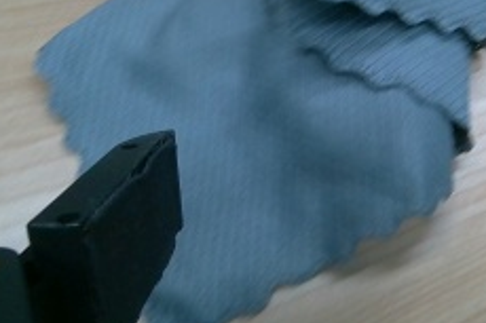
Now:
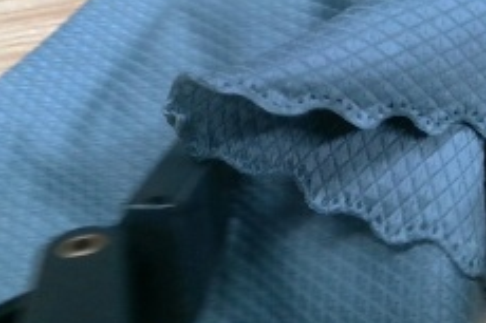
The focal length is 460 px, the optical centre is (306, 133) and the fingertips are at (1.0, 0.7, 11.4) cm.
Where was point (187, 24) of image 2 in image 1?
out of view
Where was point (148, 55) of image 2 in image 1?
out of view
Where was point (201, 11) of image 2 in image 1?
out of view
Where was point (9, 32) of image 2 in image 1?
out of view
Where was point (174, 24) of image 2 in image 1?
out of view
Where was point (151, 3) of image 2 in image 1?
out of view
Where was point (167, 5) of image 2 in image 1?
out of view
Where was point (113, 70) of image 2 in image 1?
[178, 2]
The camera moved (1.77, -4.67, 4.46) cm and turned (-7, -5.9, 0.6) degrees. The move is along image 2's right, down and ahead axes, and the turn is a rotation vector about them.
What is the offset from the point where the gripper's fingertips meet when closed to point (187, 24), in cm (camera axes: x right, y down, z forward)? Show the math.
In image 1: out of view, so can't triangulate
Estimated depth ≈ 10.6 cm
Right of the camera = (x − centre x) × depth ÷ focal length = (187 − 306) × 10.6 ÷ 460 = -2.7 cm
Down from the camera = (y − centre y) × depth ÷ focal length = (24 − 133) × 10.6 ÷ 460 = -2.5 cm
Offset = (right, down, depth) − fingertips = (-2.7, -2.5, 10.6) − (1.0, 0.7, 11.4) = (-3.7, -3.2, -0.8) cm
Between the fingers? no
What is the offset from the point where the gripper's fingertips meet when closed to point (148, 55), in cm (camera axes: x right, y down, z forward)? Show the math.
In image 1: out of view, so can't triangulate
Estimated depth ≈ 10.5 cm
Right of the camera = (x − centre x) × depth ÷ focal length = (148 − 306) × 10.5 ÷ 460 = -3.6 cm
Down from the camera = (y − centre y) × depth ÷ focal length = (55 − 133) × 10.5 ÷ 460 = -1.8 cm
Offset = (right, down, depth) − fingertips = (-3.6, -1.8, 10.5) − (1.0, 0.7, 11.4) = (-4.6, -2.5, -0.9) cm
Between the fingers? no
